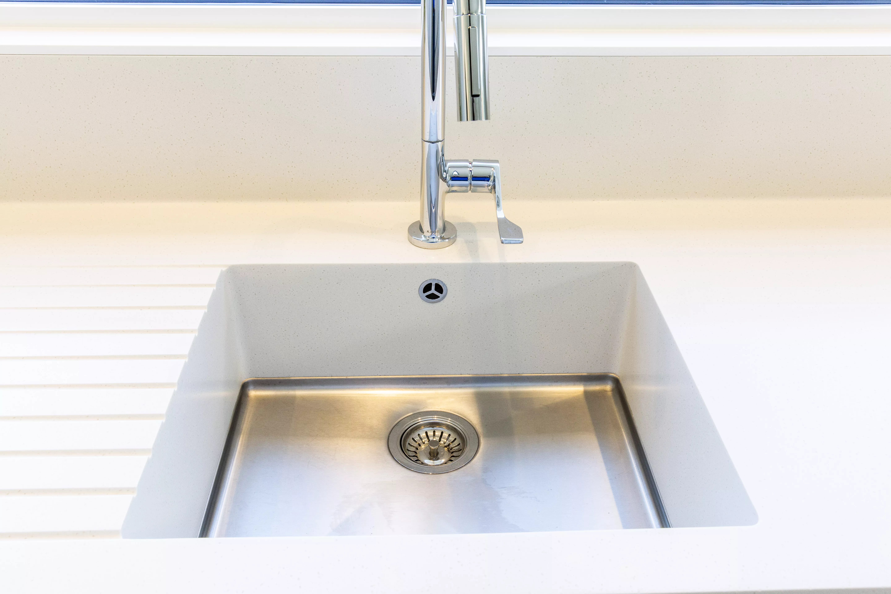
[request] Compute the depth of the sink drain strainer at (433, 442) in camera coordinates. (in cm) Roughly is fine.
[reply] Approx. 119 cm.
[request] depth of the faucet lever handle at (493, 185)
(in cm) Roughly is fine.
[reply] Approx. 115 cm.
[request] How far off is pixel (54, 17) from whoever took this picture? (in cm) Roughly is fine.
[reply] Approx. 127 cm.
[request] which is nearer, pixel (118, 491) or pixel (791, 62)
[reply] Pixel (118, 491).
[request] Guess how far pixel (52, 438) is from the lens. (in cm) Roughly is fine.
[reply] Approx. 92 cm.
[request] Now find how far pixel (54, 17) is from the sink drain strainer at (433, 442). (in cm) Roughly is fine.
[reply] Approx. 70 cm.
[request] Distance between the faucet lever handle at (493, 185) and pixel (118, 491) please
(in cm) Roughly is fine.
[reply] Approx. 52 cm.
